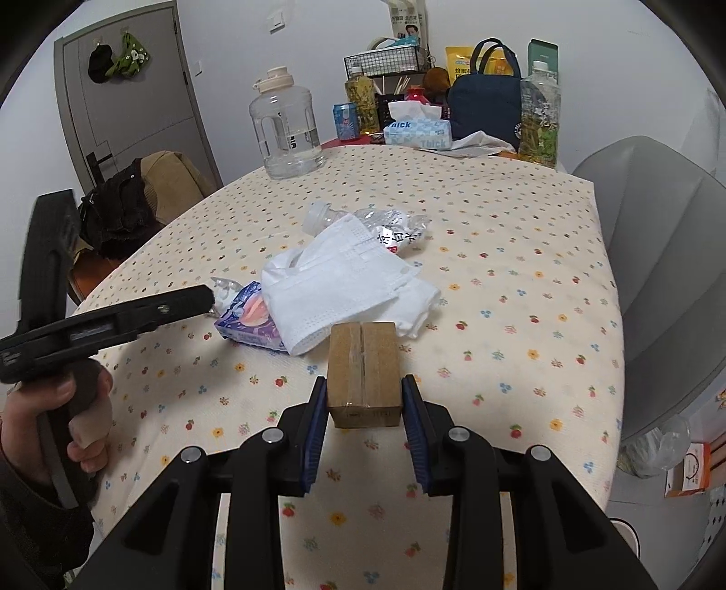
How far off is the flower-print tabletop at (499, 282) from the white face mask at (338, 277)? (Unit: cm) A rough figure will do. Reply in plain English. As the crow flies, the white face mask at (338, 277) to the flower-print tabletop at (499, 282) is 13 centimetres.
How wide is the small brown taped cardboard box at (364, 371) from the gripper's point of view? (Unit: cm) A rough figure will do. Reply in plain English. To grasp the small brown taped cardboard box at (364, 371), the gripper must open about 3 centimetres.
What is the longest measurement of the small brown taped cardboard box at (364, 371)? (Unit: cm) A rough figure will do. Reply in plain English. The length of the small brown taped cardboard box at (364, 371) is about 5 centimetres.
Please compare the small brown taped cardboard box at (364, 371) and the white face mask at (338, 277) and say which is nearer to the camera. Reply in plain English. Of the small brown taped cardboard box at (364, 371) and the white face mask at (338, 277), the camera is closer to the small brown taped cardboard box.
